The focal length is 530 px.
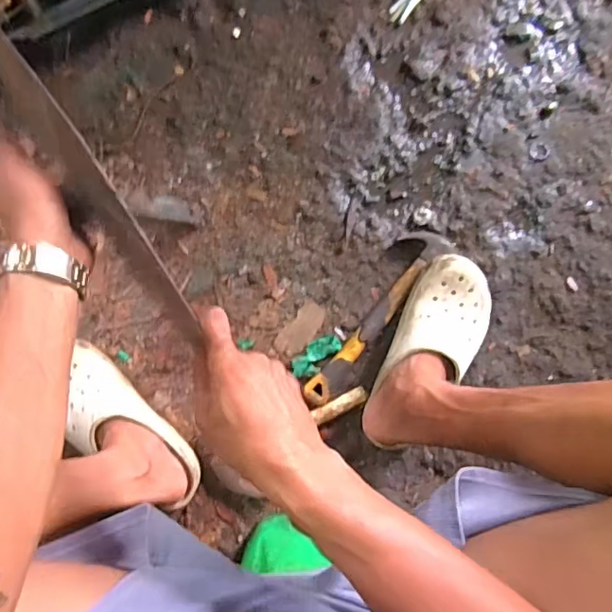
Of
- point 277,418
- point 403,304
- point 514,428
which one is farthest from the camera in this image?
point 403,304

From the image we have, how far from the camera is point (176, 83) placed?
2.461 ft

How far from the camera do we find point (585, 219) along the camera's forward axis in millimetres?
741

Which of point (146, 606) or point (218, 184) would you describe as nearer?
point (146, 606)

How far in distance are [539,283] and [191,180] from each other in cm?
50.0

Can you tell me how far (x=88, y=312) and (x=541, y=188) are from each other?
0.65 meters

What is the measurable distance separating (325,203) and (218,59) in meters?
0.26

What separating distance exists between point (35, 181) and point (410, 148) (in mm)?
529

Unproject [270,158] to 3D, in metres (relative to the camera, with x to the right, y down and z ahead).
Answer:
(-0.051, -0.206, 0.750)

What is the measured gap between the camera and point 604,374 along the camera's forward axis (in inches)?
28.76

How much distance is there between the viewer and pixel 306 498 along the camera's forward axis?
0.36m

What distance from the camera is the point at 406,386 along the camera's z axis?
24.69 inches

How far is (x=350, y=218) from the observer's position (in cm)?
74.5

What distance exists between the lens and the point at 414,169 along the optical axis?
29.82 inches

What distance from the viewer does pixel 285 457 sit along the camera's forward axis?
14.65 inches

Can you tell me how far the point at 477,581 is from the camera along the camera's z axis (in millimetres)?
349

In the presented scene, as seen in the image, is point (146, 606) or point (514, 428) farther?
point (514, 428)

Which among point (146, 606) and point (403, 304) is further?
point (403, 304)

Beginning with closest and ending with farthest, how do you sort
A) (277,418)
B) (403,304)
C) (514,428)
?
(277,418)
(514,428)
(403,304)

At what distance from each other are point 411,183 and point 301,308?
234 millimetres

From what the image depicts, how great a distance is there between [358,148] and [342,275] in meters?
0.18

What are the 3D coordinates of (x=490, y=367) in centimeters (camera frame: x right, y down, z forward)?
(24.8, 8.4, 73.3)

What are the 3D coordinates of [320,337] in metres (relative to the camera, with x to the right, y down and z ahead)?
(0.019, 0.043, 0.734)
